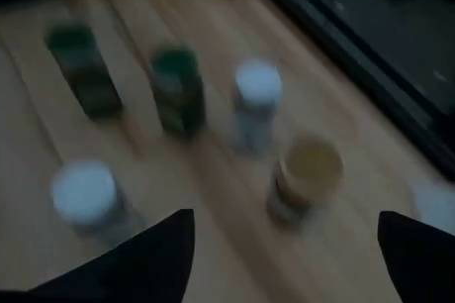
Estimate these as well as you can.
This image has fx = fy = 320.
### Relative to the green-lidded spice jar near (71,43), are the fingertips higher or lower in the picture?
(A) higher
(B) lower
(B) lower

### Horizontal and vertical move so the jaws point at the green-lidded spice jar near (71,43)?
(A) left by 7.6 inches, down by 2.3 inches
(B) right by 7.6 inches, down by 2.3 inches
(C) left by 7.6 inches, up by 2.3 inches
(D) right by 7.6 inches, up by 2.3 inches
(C) left by 7.6 inches, up by 2.3 inches

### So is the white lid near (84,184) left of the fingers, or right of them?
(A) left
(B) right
(A) left

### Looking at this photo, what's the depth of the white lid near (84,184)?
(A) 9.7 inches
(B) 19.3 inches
(A) 9.7 inches

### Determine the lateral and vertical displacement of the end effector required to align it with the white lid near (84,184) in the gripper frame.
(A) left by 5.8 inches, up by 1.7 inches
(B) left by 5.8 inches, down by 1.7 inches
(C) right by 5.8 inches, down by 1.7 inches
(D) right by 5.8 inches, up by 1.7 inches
(B) left by 5.8 inches, down by 1.7 inches

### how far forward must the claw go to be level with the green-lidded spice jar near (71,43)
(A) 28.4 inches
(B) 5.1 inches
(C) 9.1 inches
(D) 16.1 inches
(C) 9.1 inches

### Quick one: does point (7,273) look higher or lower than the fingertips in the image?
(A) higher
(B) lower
(B) lower

